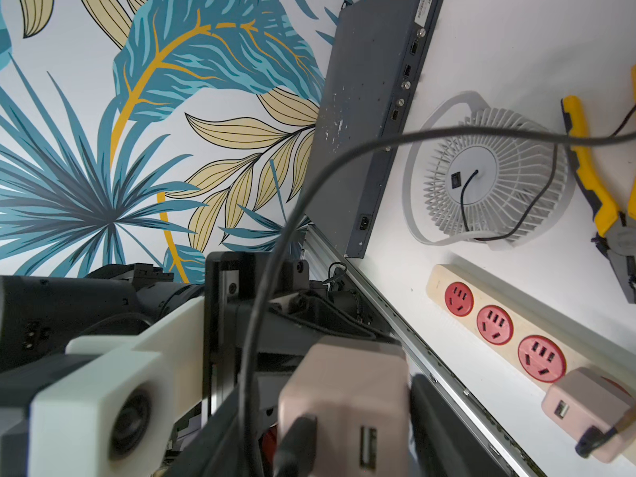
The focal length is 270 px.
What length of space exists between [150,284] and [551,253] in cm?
36.0

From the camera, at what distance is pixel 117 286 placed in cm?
17.5

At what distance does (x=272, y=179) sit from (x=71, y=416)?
0.656 m

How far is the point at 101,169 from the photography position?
0.562m

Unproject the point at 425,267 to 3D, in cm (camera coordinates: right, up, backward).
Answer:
(16.1, -4.0, -39.0)

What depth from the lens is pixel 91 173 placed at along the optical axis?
55.8 cm

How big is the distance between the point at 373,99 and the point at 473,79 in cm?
16.6

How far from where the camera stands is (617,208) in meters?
0.198

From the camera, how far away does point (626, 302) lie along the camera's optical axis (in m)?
0.202

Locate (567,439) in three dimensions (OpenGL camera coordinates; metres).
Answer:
(0.226, -0.170, -0.232)

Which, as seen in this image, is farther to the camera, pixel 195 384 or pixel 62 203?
pixel 62 203

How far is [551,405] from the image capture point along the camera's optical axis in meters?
0.184

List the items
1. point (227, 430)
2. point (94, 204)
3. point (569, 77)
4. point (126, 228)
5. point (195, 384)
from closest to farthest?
point (227, 430)
point (195, 384)
point (569, 77)
point (94, 204)
point (126, 228)

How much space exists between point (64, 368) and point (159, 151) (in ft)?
1.963

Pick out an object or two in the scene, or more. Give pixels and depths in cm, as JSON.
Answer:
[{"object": "pink adapter", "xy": [585, 410], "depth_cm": 16.6}, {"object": "white fan", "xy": [490, 174], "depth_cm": 24.5}, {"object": "cream power strip", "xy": [494, 327], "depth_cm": 26.7}]

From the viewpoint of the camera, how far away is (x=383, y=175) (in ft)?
1.548

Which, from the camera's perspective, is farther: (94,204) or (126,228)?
(126,228)

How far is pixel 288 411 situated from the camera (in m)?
0.079
